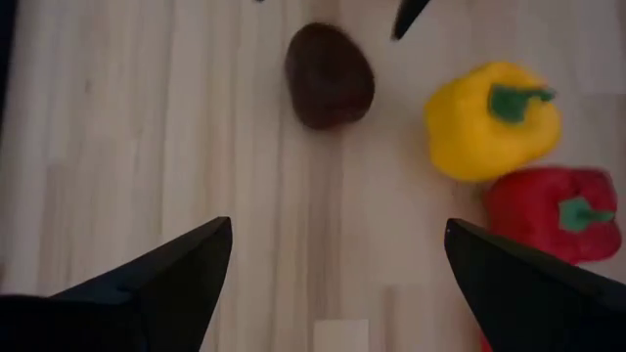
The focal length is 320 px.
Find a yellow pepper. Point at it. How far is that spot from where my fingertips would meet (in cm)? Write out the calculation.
Where the fingertips would meet: at (344, 234), depth ~ 11.0 cm
Yellow pepper: at (492, 113), depth ~ 18.5 cm
Forward = object depth - fingertip depth = 18.5 - 11.0 = 7.5 cm
Right of the fingertips ~ 9.4 cm
Down from the fingertips ~ -5.7 cm
Total distance = sqrt(forward**2 + right**2 + down**2) = sqrt(7.5**2 + 9.4**2 + (-5.7)**2) = 13.3 cm
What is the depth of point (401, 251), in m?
0.25
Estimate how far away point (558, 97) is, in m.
0.27
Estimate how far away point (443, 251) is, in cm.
24.8
